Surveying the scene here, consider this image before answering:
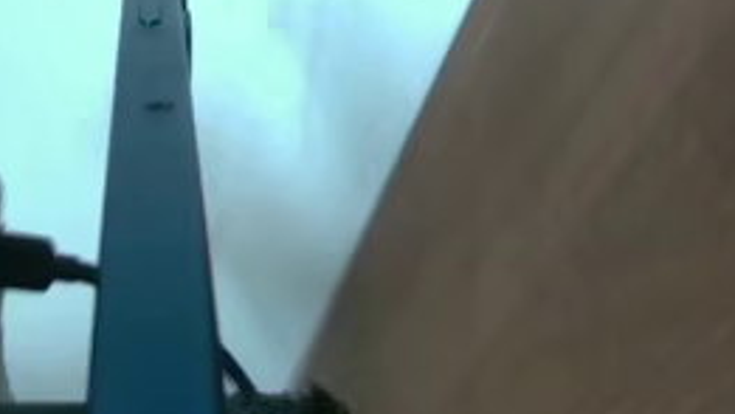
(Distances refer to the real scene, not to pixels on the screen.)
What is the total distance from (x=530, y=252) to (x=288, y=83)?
168mm

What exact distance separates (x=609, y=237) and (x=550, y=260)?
0.170 feet

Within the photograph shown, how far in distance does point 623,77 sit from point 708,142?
5.6 cm

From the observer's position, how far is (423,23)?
0.549m

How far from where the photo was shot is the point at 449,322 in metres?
0.614

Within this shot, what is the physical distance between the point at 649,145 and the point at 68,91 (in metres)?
0.299

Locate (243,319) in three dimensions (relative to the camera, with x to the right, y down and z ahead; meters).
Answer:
(-0.106, 0.095, 0.770)

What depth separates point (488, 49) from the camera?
0.544 meters

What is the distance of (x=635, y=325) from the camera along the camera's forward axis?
450 mm

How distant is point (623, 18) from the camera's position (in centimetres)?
43.9

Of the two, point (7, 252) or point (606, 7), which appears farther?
point (606, 7)

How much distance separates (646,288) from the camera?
17.40 inches

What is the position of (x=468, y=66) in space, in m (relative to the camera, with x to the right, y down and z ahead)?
(0.057, -0.084, 0.565)

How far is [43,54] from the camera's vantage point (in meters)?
0.473

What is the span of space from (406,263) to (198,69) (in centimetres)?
22.3

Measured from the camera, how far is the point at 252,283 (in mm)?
728

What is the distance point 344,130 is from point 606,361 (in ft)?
0.731

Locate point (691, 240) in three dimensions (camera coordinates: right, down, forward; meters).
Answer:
(0.130, 0.013, 0.414)

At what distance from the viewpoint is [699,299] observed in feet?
1.353
